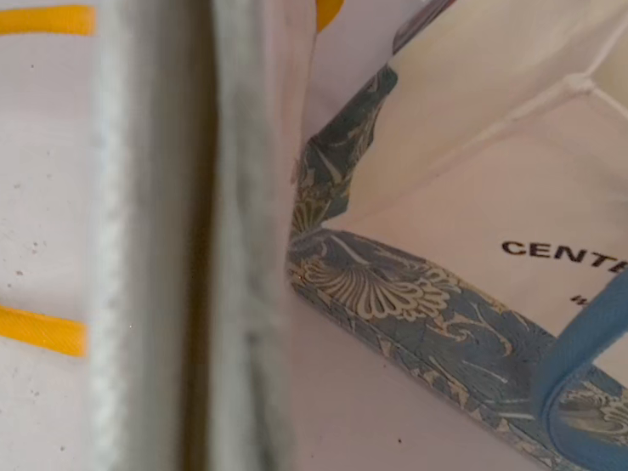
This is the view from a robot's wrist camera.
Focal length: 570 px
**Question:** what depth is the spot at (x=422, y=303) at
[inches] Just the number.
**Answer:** 15.7

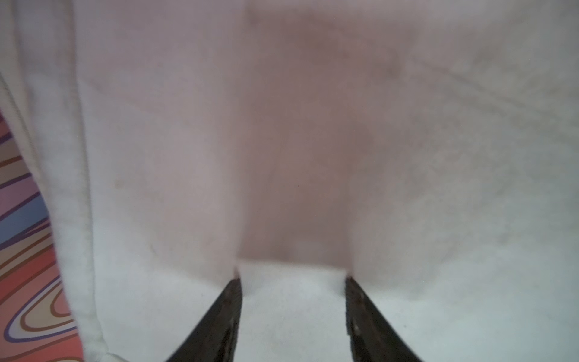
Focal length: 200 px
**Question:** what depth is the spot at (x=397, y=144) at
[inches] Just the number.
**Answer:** 2.8

